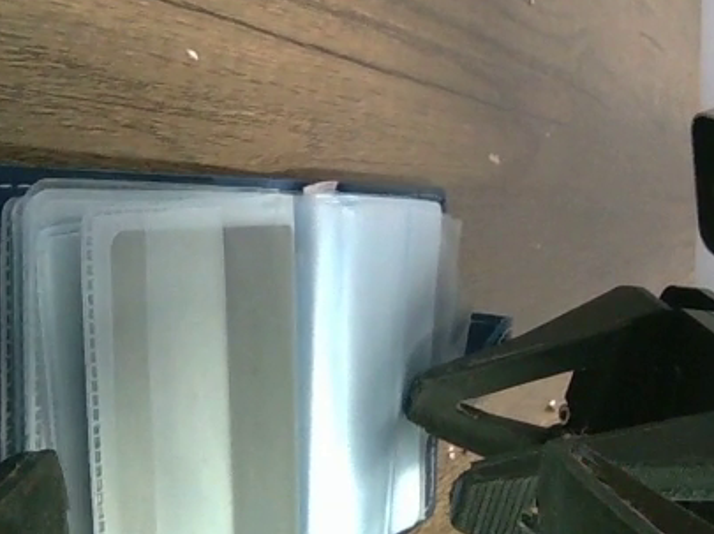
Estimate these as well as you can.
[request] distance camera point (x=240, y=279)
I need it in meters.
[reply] about 0.130 meters
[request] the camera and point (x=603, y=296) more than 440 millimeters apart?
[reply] no
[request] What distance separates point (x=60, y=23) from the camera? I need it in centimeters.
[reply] about 10.8 centimeters
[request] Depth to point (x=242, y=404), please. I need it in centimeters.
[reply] about 13.2 centimeters
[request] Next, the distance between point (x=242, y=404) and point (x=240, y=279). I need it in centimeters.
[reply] about 2.4 centimeters
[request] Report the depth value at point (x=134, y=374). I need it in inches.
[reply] about 4.2 inches
